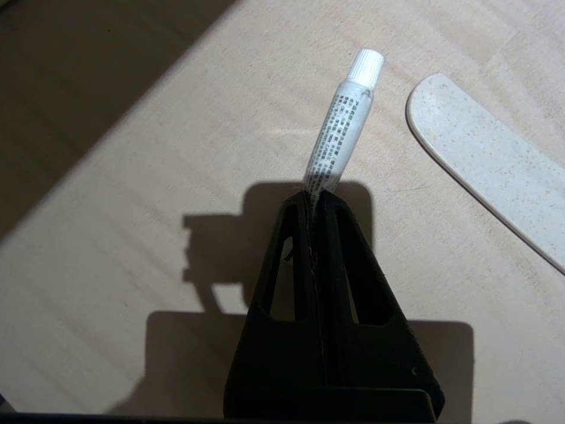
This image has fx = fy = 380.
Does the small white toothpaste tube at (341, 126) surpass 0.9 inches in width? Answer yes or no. no
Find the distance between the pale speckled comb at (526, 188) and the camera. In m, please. 0.122 metres
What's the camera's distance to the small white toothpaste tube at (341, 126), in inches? 4.7 inches
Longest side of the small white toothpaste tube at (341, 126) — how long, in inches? 2.0 inches
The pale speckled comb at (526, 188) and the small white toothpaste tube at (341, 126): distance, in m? 0.063 metres
